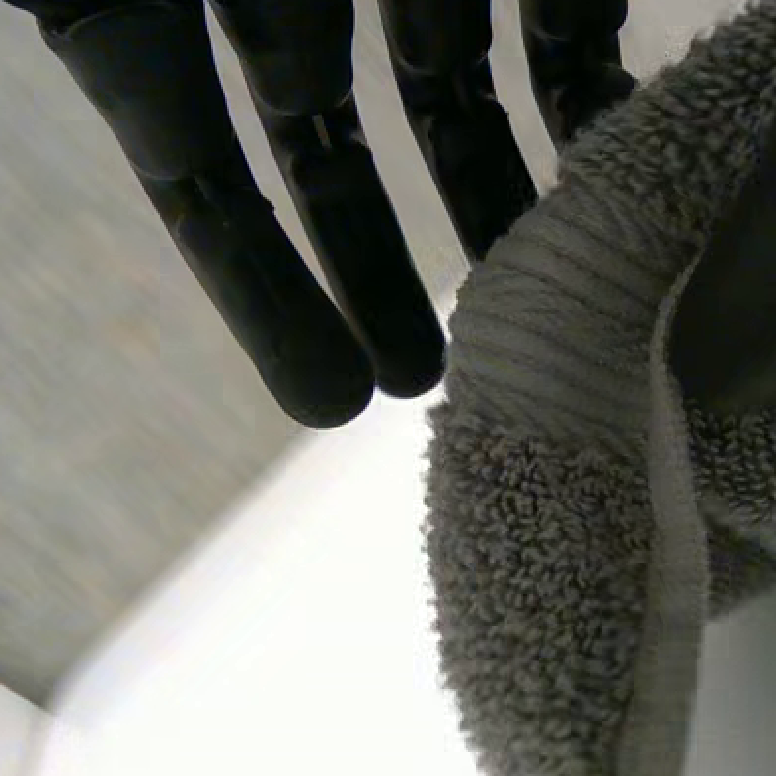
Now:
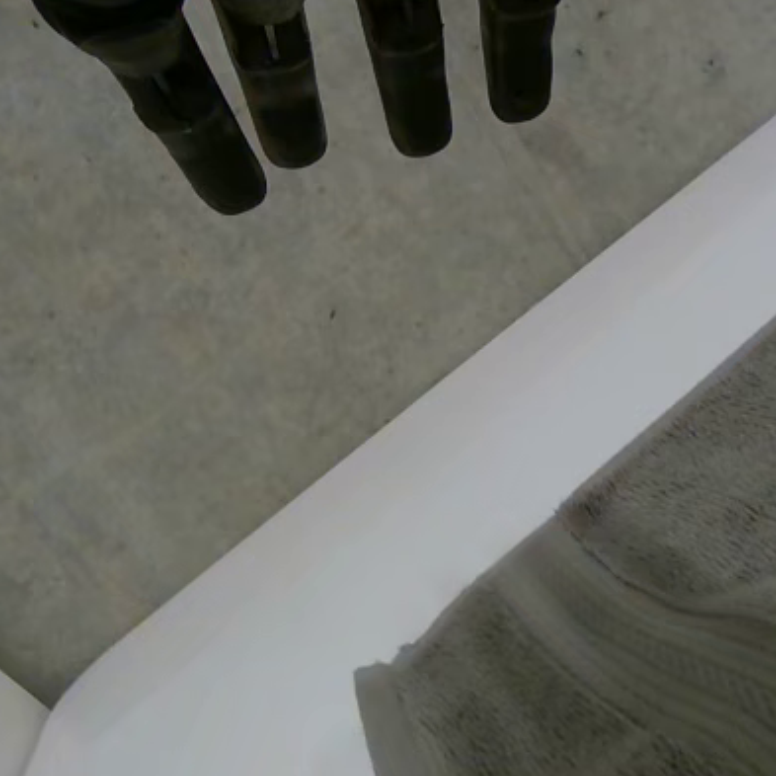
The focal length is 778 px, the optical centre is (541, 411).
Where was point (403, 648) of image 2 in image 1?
moved
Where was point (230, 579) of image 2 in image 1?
[208, 570]
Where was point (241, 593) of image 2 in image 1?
[222, 581]
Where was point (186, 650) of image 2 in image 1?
[175, 640]
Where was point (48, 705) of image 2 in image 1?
[38, 703]
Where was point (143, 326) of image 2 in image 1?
[95, 336]
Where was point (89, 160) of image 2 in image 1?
[23, 178]
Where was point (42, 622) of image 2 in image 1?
[28, 632]
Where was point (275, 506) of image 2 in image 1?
[244, 497]
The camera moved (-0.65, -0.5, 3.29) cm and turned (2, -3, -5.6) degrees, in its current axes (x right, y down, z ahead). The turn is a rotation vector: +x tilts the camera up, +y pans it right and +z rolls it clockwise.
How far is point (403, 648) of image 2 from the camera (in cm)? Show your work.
Match in image 1: it moved, so can't triangulate
Estimated depth ≈ 36.1 cm
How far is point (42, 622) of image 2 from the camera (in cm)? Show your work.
Match in image 1: (28, 632)
Lens distortion: small
Without the rotation = (28, 632) rotated by (-2, 3, 5.6) degrees = (60, 606)
Disparity in x = 60 − 42 = 18 px
Pixels from centre = 60 − 541 = -481 px
Depth = (focal length × move right − pixels from centre × move ahead) ÷ disparity = (778 × (-0.65) − (-481) × 3.29) ÷ 18 = (-505.7 − (-1582.49)) ÷ 18 = 1076.79 ÷ 18 = 59.8 cm
